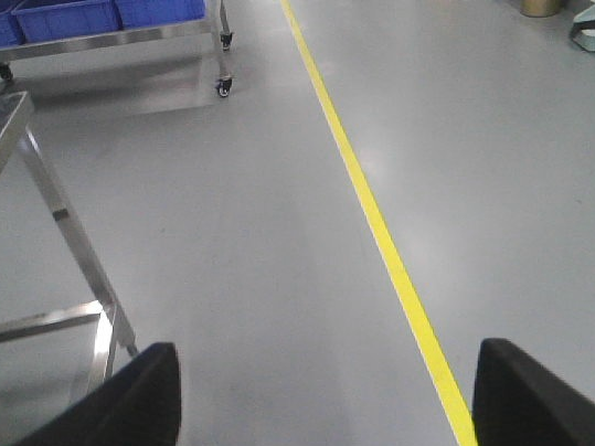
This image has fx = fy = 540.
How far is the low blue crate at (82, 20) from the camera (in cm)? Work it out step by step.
True size ≈ 45.8 cm
Endpoints: (18, 20), (118, 20)
Apparent size = 118 − 18 = 100 px
Depth = focal length × true size / apparent size = 540 × 45.8 / 100 = 247.3 cm
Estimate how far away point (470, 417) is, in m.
1.272
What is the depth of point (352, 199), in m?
2.018
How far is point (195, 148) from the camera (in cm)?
245.3
